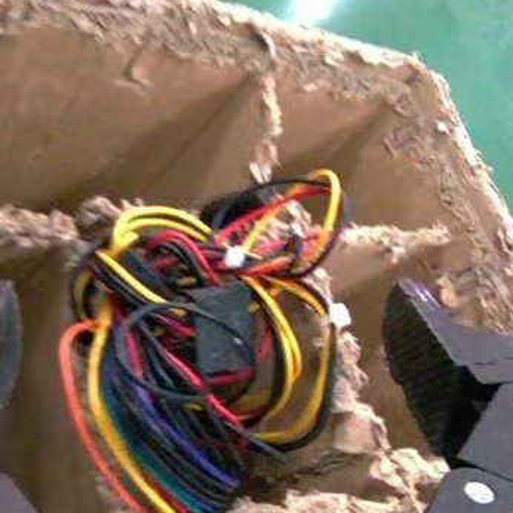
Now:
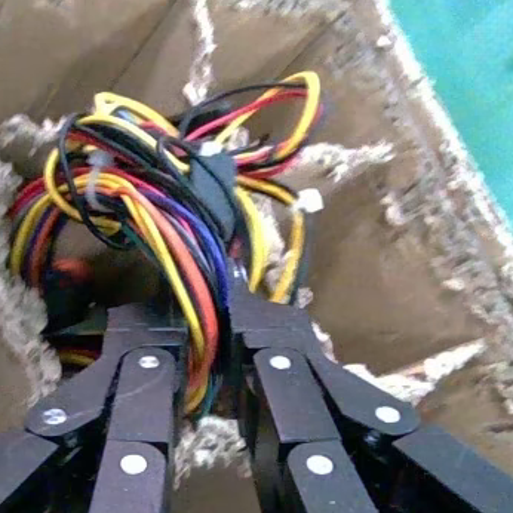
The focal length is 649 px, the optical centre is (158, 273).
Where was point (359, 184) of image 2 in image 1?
[414, 264]
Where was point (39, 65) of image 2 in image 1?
[112, 137]
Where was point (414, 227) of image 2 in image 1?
[467, 310]
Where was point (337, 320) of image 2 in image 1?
[386, 395]
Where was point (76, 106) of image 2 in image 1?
[139, 175]
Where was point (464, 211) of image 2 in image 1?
out of view
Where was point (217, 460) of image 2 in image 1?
out of view
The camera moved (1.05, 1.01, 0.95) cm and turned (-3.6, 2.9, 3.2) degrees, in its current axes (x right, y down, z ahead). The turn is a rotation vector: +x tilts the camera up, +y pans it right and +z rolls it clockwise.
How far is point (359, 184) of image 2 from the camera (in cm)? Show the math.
Same point in image 1: (414, 264)
Lens distortion: small
With the camera's turn undone = (414, 264) rotated by (3.6, -2.9, -3.2) degrees = (376, 210)
Disparity in y = 210 - 184 = 26 px
Pixels from centre = 210 - 273 = -63 px
Depth = (focal length * move down - pixels from centre * move ahead) / disparity = (649 * 1.01 - (-63) * 0.95) / 26 = (655.49 - (-59.85)) / 26 = 715.34 / 26 = 27.5 cm
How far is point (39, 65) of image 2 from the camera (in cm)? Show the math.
Same point in image 1: (112, 137)
Lens distortion: small
With the camera's turn undone = (112, 137) rotated by (3.6, -2.9, -3.2) degrees = (69, 97)
Disparity in y = 97 - 65 = 32 px
Pixels from centre = 97 - 273 = -176 px
Depth = (focal length * move down - pixels from centre * move ahead) / disparity = (649 * 1.01 - (-176) * 0.95) / 32 = (655.49 - (-167.2)) / 32 = 822.69 / 32 = 25.7 cm
